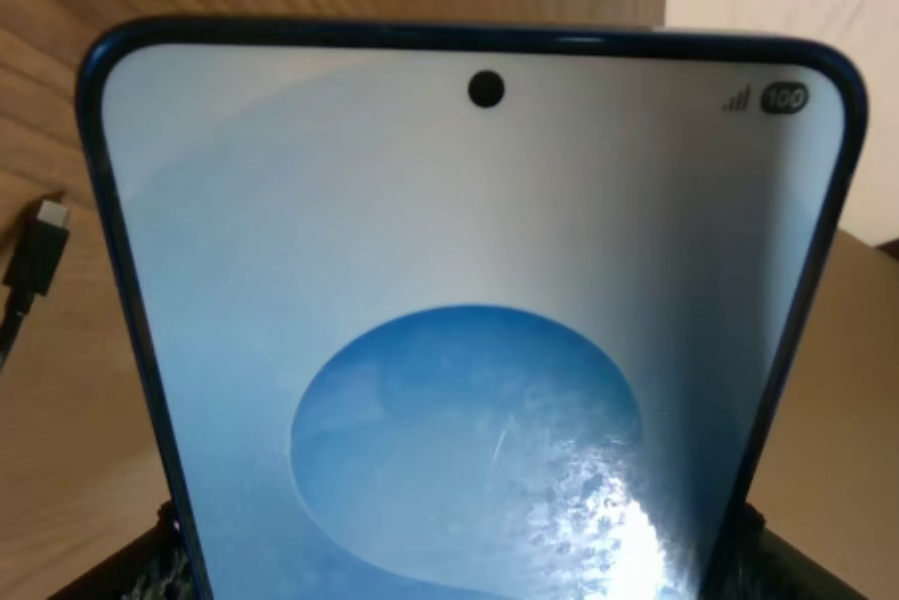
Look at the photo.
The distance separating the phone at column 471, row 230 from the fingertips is 5.2 centimetres.
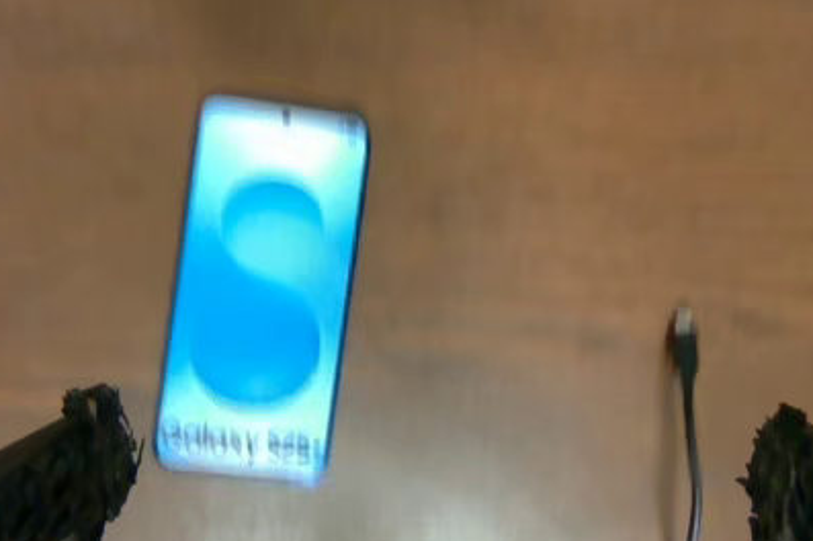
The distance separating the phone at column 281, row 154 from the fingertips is 21.1 centimetres.
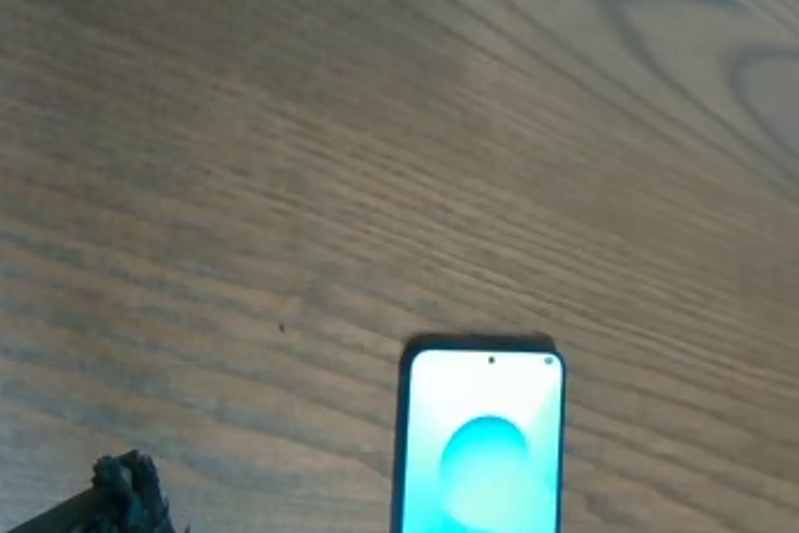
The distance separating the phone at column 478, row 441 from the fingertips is 21.3 centimetres.
